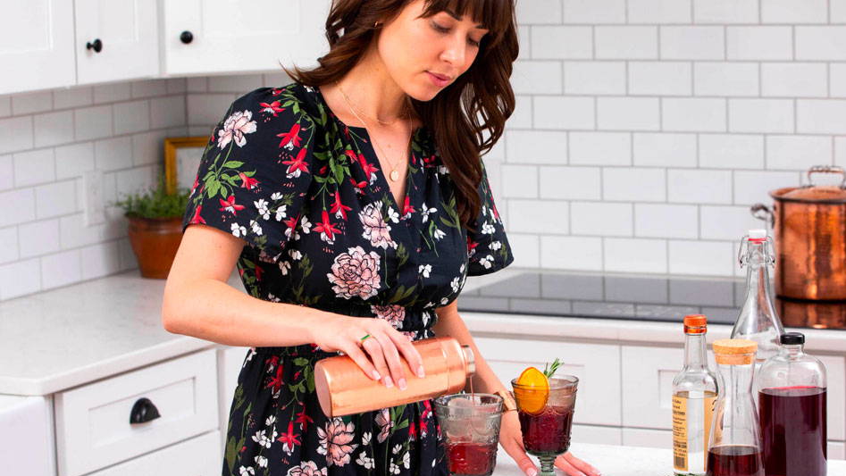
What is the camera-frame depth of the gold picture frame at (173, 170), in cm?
418.0
